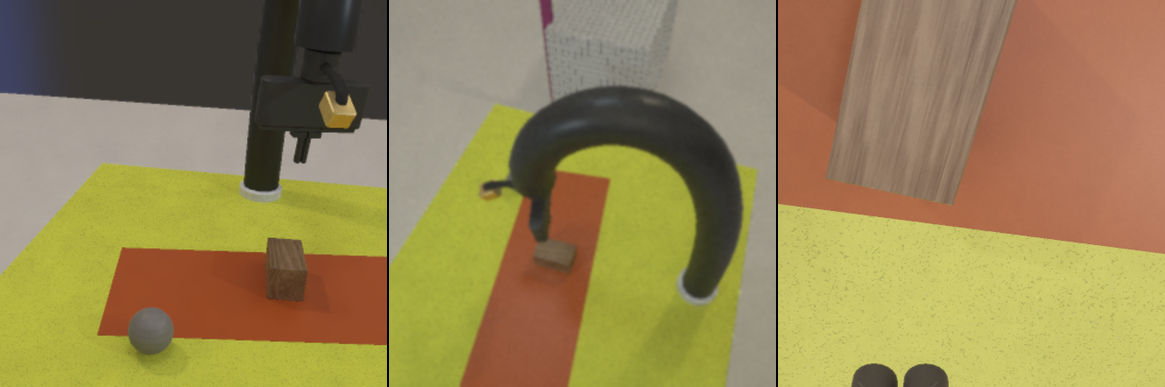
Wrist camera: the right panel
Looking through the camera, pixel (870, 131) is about twenty-five centimetres away.
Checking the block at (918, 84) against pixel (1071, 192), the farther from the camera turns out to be pixel (1071, 192).
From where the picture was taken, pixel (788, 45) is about twenty-nine centimetres away.
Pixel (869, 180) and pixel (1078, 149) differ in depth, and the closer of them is pixel (869, 180).
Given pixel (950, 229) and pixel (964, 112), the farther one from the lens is pixel (950, 229).
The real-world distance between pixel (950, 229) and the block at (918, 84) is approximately twelve centimetres.
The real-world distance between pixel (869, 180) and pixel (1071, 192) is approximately twelve centimetres.
